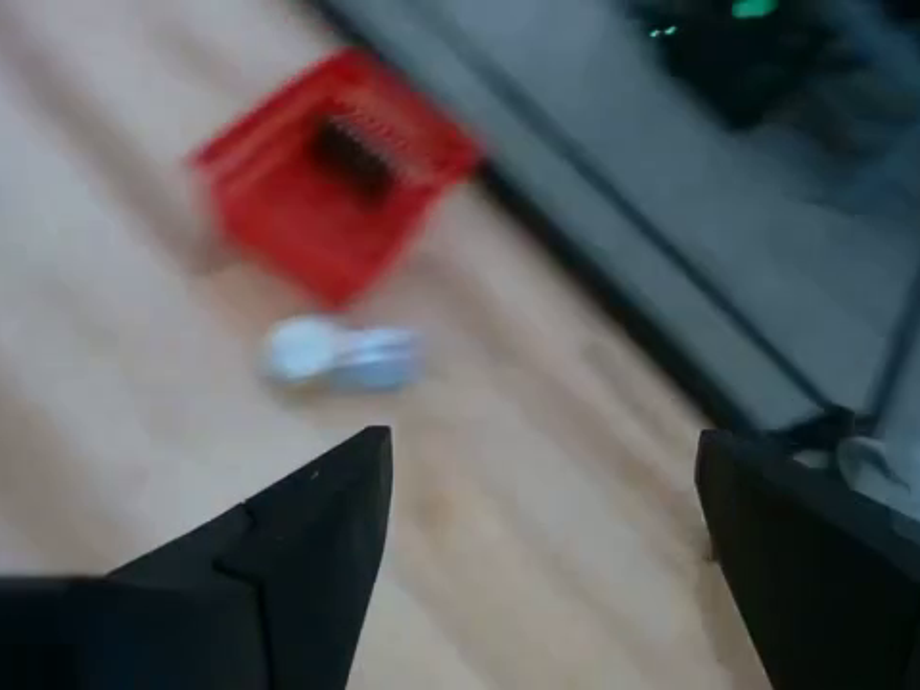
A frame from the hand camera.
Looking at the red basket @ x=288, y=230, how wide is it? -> The breadth of the red basket @ x=288, y=230 is about 4.8 in.
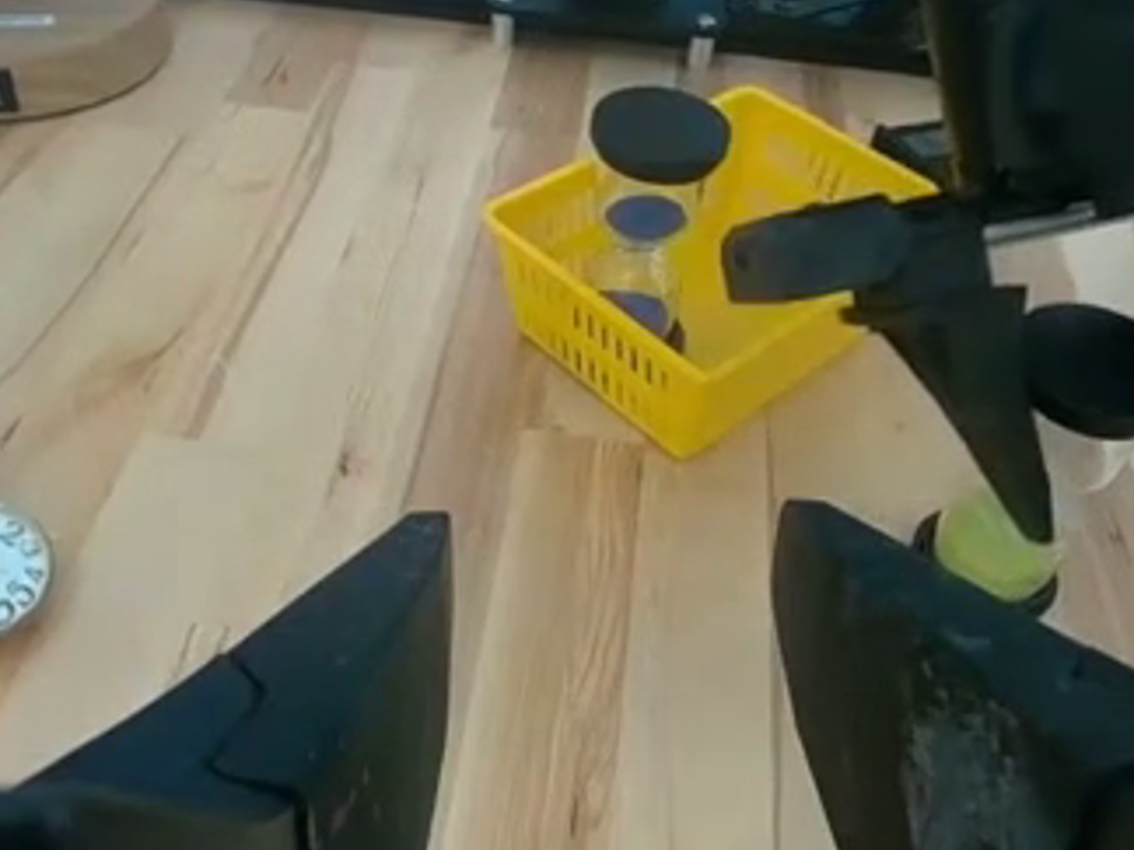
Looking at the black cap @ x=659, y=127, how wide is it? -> The breadth of the black cap @ x=659, y=127 is about 1.8 in.
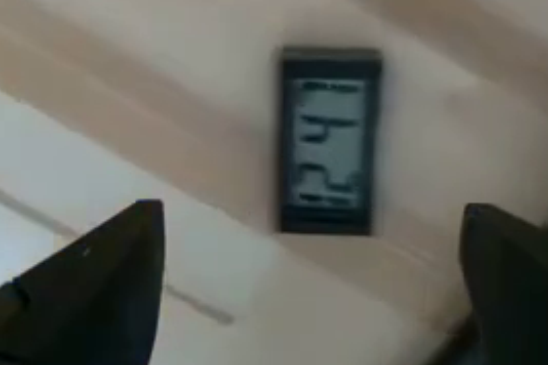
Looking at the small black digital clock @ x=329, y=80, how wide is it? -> The breadth of the small black digital clock @ x=329, y=80 is about 1.2 in.
